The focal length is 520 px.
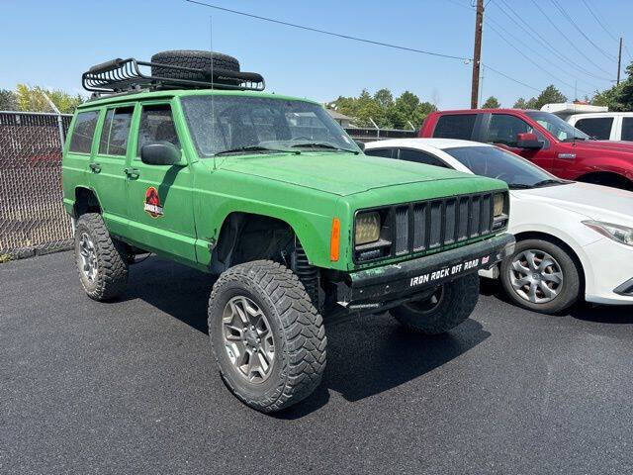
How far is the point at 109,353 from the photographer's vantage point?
4.22m

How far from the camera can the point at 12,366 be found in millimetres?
3990

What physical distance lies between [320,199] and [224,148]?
4.24ft

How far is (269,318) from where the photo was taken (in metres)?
3.13

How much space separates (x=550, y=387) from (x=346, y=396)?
1452 millimetres

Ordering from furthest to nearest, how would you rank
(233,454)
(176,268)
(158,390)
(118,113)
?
(176,268)
(118,113)
(158,390)
(233,454)

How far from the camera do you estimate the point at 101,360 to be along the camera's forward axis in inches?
161

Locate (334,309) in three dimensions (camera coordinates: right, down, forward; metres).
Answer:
(0.12, 0.46, 3.38)

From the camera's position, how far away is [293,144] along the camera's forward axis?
417 cm

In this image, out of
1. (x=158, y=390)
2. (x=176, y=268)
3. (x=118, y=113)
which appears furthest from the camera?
(x=176, y=268)

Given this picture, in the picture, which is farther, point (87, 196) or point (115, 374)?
point (87, 196)

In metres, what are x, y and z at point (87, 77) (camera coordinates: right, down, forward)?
(-2.50, -1.74, 5.69)

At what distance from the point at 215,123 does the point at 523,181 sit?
11.5 feet

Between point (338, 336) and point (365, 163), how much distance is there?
5.25 ft

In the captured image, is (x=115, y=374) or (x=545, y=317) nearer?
(x=115, y=374)

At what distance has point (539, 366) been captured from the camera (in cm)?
401

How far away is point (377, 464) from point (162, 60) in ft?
14.7

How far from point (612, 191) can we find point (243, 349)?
180 inches

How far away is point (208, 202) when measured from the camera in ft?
11.9

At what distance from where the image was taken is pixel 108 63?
521 cm

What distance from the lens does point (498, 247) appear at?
3.76 meters

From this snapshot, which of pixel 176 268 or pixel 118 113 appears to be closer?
pixel 118 113

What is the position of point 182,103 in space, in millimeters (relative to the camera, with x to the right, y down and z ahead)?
(-1038, -1038, 4043)
